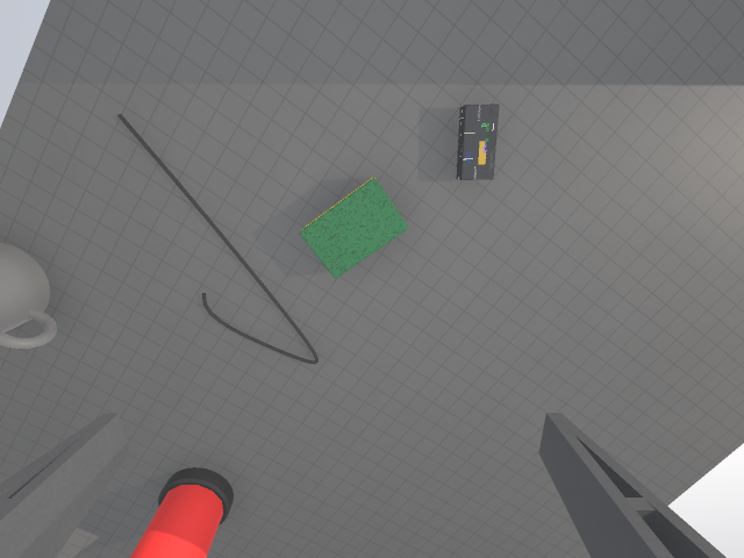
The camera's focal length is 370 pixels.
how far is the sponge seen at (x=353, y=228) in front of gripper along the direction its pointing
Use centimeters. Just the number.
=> 28.0
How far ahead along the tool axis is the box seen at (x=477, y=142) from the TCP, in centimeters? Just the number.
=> 28.9
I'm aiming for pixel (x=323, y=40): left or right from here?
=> left
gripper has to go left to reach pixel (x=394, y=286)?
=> no
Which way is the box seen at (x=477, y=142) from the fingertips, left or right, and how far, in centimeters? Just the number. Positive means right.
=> 10.8
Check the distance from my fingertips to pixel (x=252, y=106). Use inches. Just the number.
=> 13.4
